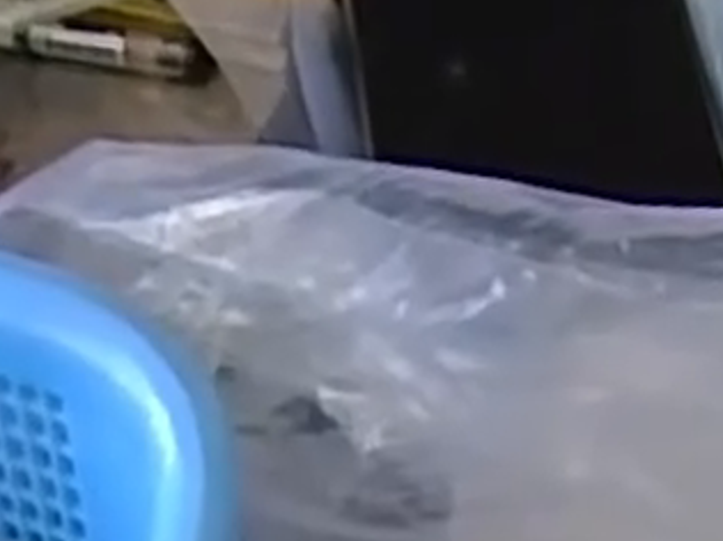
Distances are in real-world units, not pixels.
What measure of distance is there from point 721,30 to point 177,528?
193mm

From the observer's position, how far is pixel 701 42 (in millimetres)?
385

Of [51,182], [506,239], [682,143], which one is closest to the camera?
[506,239]

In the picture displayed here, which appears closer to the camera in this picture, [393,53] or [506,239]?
[506,239]

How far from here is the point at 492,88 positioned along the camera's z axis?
1.232 feet

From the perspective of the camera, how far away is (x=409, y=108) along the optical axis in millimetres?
375

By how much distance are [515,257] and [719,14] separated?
0.14 metres

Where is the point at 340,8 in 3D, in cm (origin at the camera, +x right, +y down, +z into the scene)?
(-0.5, -5.9, 39.2)

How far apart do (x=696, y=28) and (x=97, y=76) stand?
0.13m

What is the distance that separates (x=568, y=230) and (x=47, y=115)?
159mm

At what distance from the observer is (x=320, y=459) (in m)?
0.31

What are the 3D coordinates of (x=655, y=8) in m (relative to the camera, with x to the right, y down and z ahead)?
(0.067, -0.060, 0.390)

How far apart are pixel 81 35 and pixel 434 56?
0.08 meters

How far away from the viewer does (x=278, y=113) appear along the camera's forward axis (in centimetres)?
37.2

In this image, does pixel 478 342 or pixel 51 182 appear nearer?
pixel 478 342

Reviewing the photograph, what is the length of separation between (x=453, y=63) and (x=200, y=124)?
57 millimetres

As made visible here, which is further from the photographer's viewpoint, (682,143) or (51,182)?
(682,143)

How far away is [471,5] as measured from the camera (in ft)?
1.27

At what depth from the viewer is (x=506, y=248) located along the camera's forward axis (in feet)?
0.86

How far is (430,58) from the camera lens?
0.38m

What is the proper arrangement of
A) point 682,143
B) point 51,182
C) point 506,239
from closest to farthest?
point 506,239 < point 51,182 < point 682,143

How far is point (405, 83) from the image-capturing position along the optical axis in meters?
0.38

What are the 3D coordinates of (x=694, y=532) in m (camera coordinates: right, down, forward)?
(0.056, 0.044, 0.291)
